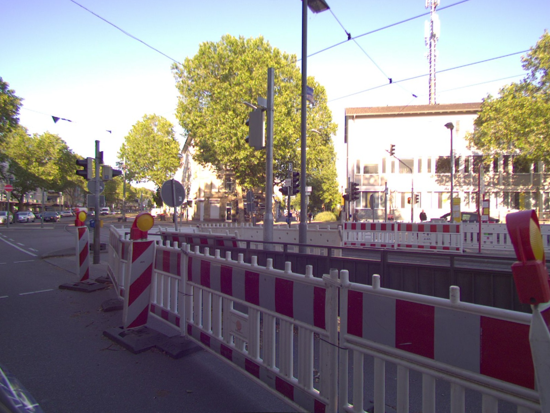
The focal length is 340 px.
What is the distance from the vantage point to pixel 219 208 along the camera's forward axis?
2119 inches

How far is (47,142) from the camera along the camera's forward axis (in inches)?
2583

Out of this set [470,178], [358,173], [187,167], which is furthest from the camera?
[187,167]

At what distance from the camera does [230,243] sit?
552cm

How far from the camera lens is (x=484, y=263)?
10252 mm

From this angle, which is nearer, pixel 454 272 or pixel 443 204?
pixel 454 272

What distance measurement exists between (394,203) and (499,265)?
95.3 ft

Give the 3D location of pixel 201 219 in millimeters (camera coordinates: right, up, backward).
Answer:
(-11635, -2042, -54617)

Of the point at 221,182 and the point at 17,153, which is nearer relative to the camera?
the point at 221,182

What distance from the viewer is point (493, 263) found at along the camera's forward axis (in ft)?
33.2

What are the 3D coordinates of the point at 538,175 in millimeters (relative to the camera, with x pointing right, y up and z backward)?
(26894, 3076, -34961)

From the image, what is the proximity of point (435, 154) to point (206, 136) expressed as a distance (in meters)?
24.5

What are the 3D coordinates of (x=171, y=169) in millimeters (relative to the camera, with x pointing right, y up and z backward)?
(-21089, 7392, -70029)

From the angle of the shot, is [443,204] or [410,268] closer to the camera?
[410,268]

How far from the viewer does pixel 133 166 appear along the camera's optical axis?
5967 centimetres

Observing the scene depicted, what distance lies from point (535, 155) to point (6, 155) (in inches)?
3053

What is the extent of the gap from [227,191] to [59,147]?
41511 mm

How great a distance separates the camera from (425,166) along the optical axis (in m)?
37.0

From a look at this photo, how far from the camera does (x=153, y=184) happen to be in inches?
2878

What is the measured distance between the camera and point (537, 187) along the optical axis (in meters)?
34.8

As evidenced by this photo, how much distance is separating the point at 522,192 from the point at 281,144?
25402mm

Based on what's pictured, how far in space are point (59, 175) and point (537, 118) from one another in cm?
7486

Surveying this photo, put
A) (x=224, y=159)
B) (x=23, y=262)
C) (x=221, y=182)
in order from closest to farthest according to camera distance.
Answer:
1. (x=23, y=262)
2. (x=224, y=159)
3. (x=221, y=182)
